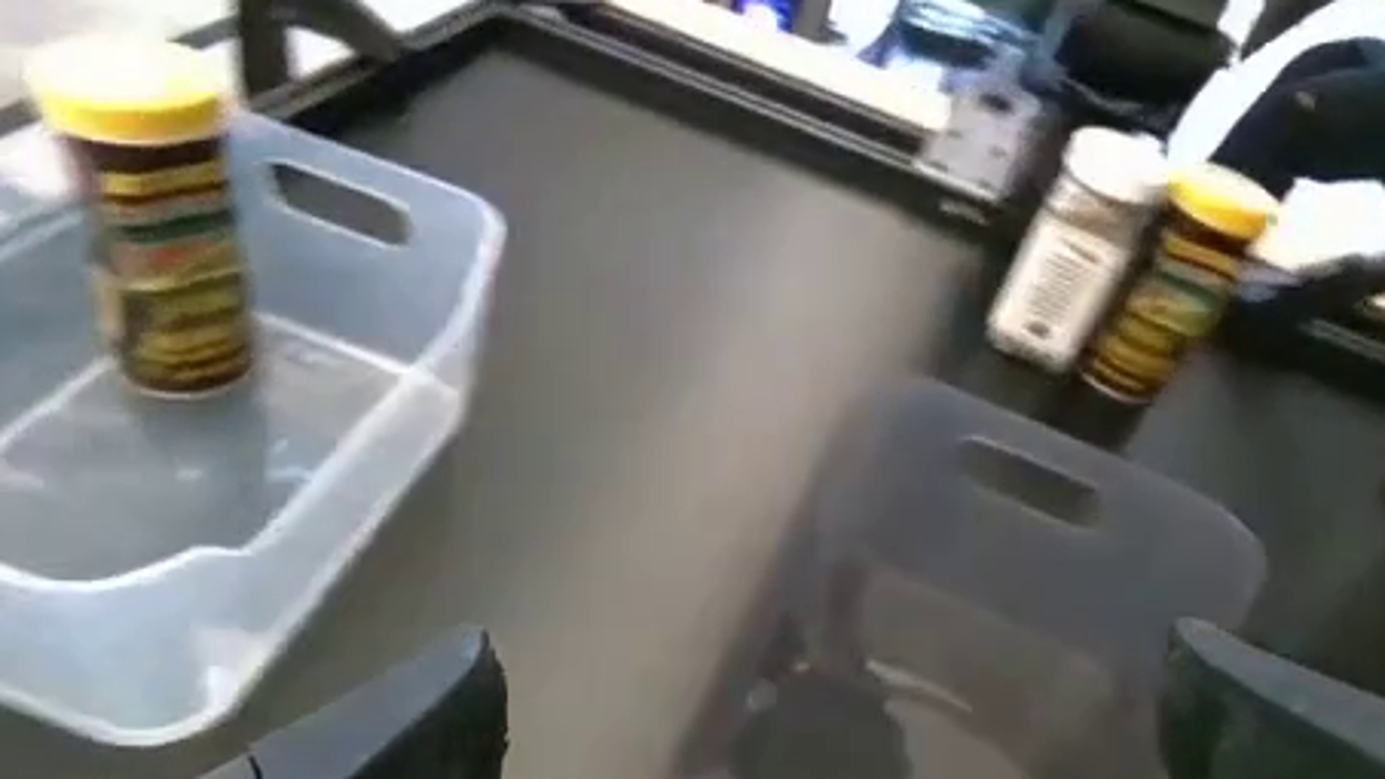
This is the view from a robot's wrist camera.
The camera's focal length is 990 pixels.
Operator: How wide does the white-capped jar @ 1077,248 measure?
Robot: The real-world width of the white-capped jar @ 1077,248 is close to 4.6 centimeters.
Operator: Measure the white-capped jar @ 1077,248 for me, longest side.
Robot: The longest side of the white-capped jar @ 1077,248 is approximately 11.2 centimeters.
